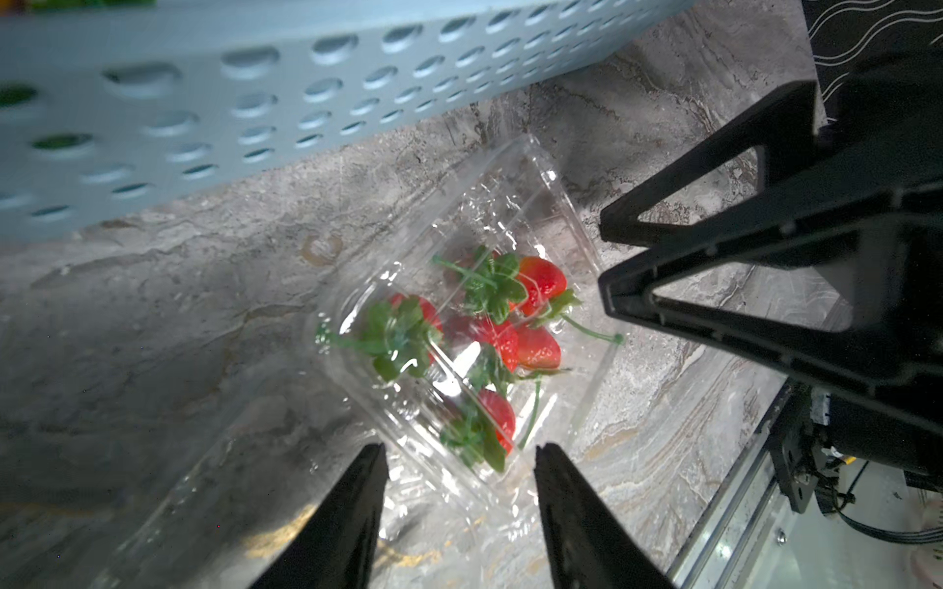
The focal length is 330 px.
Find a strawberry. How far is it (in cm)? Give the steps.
Position in the image: (538, 348)
Edge pixels: (538, 327), (538, 369)
Span in the image = 369 - 327 = 42 px
Physical span ≈ 1.8 cm
Depth = focal length · physical span / span in the image = 330 · 1.8 / 42 = 14.1 cm
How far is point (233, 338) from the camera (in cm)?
10.9
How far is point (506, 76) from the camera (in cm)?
13.6
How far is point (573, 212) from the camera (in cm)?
18.9
